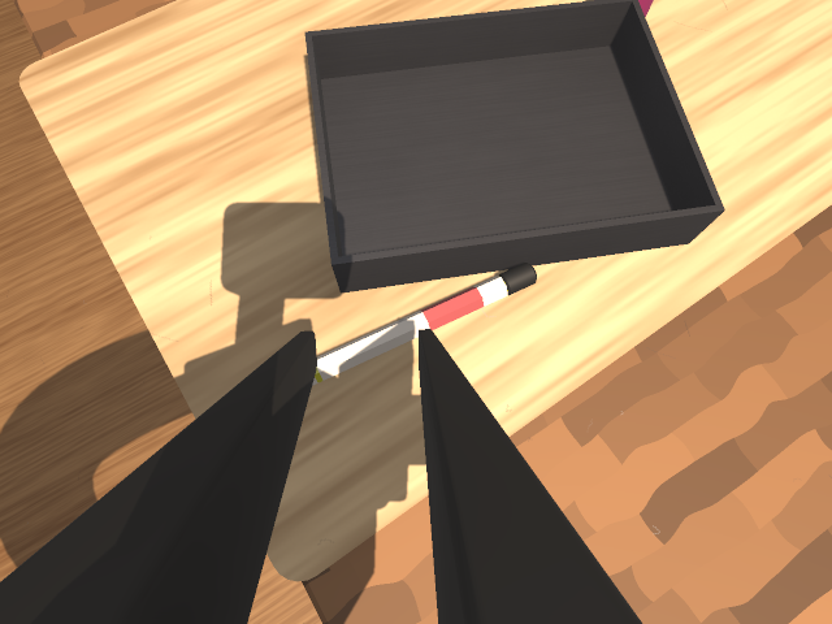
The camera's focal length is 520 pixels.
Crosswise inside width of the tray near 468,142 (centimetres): 10 cm
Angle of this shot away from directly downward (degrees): 20°
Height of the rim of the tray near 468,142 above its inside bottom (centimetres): 2 cm
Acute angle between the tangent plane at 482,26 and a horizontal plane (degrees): 90°
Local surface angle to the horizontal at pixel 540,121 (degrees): 0°
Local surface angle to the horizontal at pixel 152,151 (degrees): 0°
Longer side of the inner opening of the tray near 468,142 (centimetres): 13 cm
